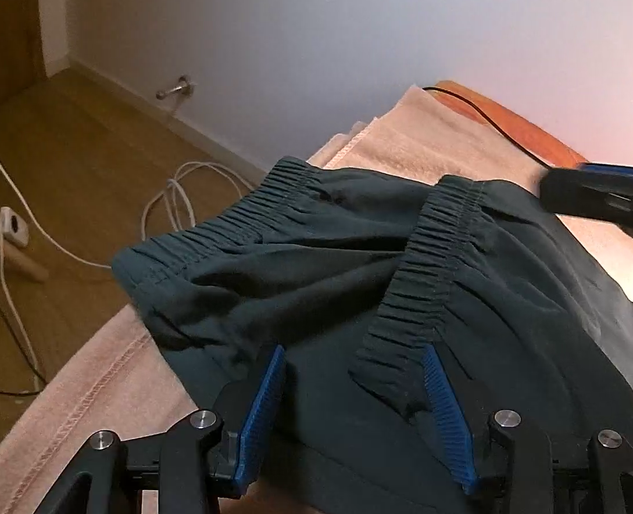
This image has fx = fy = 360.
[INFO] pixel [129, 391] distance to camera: 0.11 m
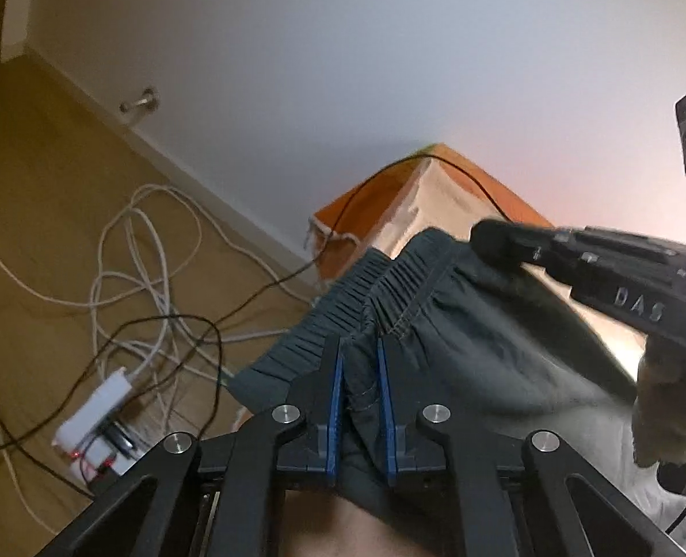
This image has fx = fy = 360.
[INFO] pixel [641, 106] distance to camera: 0.28 m
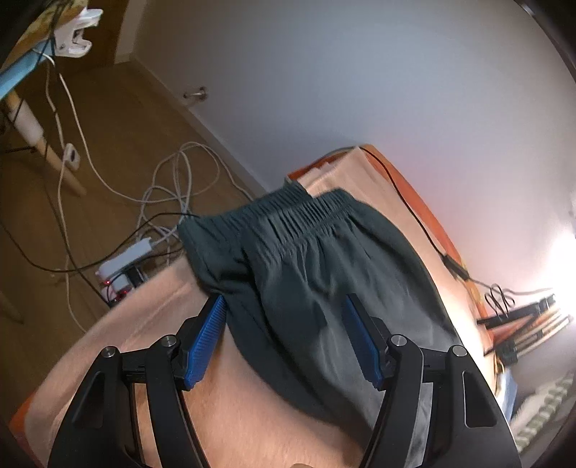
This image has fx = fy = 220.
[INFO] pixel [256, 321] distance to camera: 0.11 m
